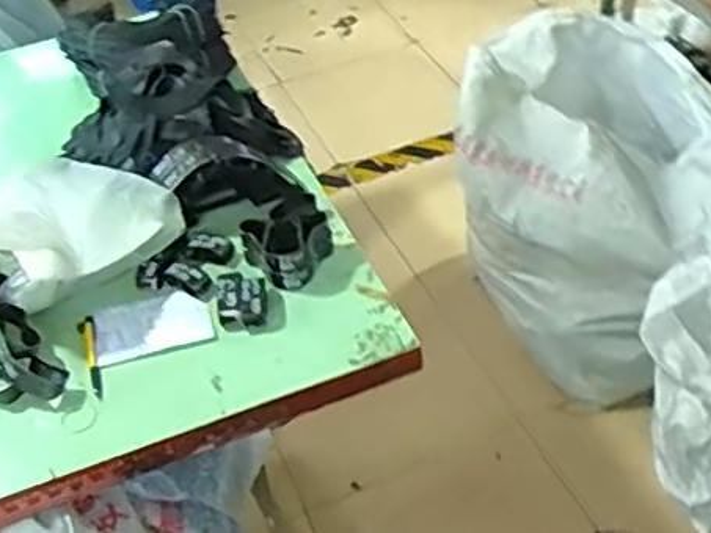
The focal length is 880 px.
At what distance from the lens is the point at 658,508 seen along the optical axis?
1.711 metres

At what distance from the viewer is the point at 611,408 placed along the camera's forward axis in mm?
1894

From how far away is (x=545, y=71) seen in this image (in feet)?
6.330

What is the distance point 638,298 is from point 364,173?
0.942 metres

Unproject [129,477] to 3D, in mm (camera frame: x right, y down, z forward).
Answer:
(-263, 246, 1024)

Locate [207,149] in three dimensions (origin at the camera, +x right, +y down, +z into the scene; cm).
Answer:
(-21.4, -17.0, 127.9)

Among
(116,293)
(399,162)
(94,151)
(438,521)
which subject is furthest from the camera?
(399,162)

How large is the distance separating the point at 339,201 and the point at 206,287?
1.251 meters

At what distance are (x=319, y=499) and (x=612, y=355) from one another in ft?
2.253

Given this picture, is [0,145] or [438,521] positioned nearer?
[0,145]

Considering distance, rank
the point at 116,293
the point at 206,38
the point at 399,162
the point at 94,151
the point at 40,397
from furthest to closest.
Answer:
the point at 399,162 → the point at 206,38 → the point at 94,151 → the point at 116,293 → the point at 40,397

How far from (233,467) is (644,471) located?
1000 mm

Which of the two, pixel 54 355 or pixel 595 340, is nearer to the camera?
pixel 54 355

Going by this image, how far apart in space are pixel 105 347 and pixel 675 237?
1.120 meters

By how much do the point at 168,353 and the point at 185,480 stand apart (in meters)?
0.159

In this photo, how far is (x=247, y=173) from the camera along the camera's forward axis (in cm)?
131.3

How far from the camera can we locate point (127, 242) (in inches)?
44.85

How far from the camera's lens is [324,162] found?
9.443 feet

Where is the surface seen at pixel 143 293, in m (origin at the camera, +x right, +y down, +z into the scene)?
(-0.279, 0.036, 1.159)

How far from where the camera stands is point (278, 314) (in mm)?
1151

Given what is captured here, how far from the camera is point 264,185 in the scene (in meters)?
1.318

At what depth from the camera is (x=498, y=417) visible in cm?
188.2

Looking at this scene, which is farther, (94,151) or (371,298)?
(94,151)
